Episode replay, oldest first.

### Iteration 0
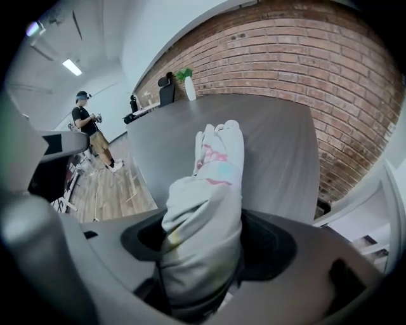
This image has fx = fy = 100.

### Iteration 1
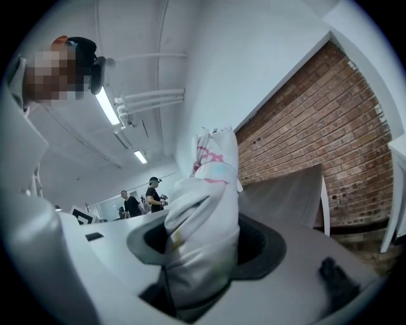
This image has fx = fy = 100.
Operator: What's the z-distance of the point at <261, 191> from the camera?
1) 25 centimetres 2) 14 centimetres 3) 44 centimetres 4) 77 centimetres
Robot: 4) 77 centimetres
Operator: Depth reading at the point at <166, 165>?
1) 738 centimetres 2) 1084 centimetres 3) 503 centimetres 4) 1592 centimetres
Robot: 3) 503 centimetres
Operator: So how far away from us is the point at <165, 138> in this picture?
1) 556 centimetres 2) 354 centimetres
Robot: 2) 354 centimetres
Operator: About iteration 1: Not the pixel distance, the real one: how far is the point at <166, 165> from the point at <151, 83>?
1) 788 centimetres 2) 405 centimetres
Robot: 2) 405 centimetres
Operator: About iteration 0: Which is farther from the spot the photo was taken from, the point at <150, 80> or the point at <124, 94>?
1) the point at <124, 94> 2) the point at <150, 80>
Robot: 1) the point at <124, 94>
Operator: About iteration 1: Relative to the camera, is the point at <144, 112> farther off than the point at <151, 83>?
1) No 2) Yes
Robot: 2) Yes
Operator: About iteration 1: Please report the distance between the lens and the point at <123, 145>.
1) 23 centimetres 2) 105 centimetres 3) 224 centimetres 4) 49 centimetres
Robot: 3) 224 centimetres
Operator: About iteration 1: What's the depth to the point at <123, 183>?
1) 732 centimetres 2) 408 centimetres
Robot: 2) 408 centimetres
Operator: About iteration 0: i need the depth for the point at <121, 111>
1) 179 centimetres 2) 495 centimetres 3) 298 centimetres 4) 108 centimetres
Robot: 3) 298 centimetres
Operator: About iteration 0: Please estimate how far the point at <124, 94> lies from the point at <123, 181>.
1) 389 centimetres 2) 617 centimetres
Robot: 1) 389 centimetres
